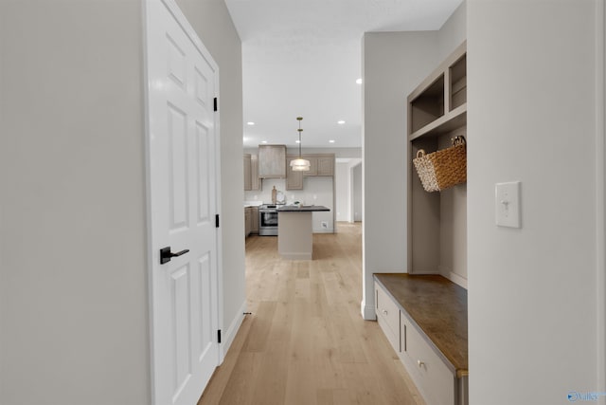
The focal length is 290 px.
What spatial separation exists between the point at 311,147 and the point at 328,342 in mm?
7361

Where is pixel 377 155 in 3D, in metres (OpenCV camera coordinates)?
(0.70, -0.45, 2.79)

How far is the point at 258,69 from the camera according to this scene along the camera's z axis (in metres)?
3.62

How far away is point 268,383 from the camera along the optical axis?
1.85m

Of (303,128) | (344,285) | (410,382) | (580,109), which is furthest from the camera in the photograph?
(303,128)

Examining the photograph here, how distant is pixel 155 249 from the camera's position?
3.98 feet

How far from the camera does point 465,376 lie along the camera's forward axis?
4.08ft

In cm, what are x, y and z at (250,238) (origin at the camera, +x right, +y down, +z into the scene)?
(-145, 99, 812)

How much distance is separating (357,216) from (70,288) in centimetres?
1104

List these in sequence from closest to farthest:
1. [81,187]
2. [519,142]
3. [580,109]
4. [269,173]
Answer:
[580,109], [519,142], [81,187], [269,173]

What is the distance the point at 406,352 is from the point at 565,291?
161cm

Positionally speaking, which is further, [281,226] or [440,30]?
[281,226]

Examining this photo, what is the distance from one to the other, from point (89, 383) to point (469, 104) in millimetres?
1388

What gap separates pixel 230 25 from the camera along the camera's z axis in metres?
2.56

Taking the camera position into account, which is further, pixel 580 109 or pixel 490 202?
pixel 490 202

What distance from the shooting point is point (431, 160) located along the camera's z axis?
2092 mm

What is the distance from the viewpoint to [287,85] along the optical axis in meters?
4.15

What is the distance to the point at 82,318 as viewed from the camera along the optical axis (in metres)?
0.83

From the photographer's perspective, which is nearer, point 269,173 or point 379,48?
point 379,48

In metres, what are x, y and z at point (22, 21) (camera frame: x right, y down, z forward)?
(-0.62, -0.40, 0.66)

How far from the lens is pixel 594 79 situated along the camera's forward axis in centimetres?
49

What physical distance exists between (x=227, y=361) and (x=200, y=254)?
0.89 meters

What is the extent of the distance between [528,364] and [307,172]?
8365 millimetres
